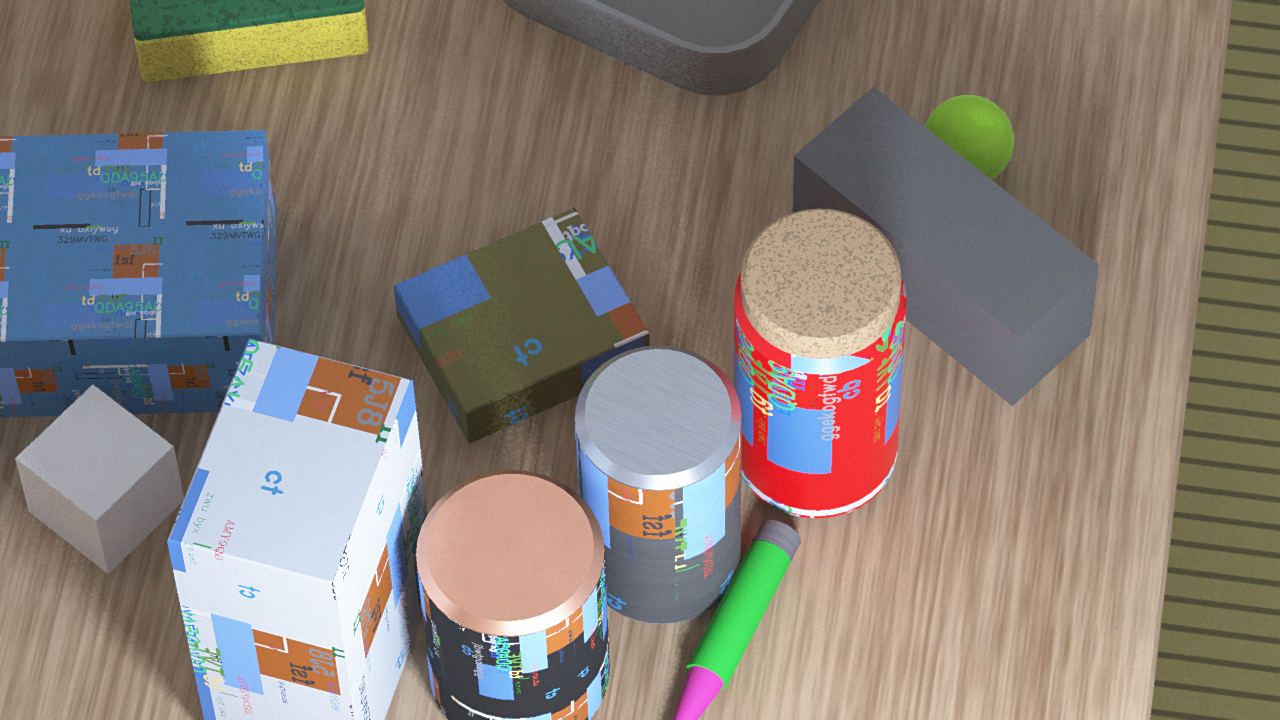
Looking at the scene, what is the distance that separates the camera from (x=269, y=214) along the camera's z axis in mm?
2061

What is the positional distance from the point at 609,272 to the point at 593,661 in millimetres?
199

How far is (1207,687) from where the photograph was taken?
110.13 inches

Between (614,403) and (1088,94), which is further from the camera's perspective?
(1088,94)

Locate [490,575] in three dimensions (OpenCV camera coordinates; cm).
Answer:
(-5.8, 8.4, 188.7)

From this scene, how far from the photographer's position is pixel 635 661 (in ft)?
6.530

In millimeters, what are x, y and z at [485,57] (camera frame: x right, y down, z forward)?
(-69, -134, 2146)

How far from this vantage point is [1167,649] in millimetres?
2810

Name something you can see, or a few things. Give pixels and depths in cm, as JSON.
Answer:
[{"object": "box", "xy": [518, 323], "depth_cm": 204.3}, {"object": "jar", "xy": [819, 362], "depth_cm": 191.4}]

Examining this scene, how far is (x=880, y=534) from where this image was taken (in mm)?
2019

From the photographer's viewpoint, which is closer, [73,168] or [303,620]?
[303,620]

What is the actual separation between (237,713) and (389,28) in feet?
1.181

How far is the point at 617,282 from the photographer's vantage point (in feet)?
6.736

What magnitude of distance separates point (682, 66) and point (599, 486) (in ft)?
0.901

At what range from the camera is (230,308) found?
200.6 cm

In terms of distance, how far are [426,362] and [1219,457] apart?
92.9cm

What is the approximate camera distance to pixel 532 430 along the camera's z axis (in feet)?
6.717

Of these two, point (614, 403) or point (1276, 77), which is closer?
point (614, 403)
